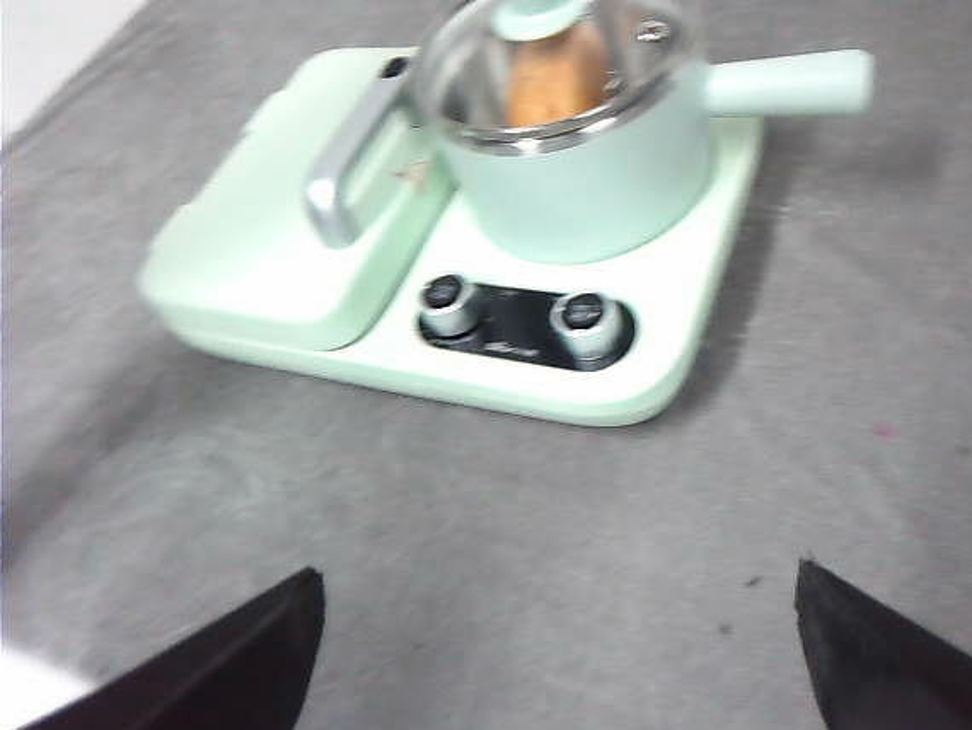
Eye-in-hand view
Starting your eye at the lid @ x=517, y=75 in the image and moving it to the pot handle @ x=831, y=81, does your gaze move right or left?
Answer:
right
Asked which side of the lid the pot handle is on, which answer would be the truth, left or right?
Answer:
right
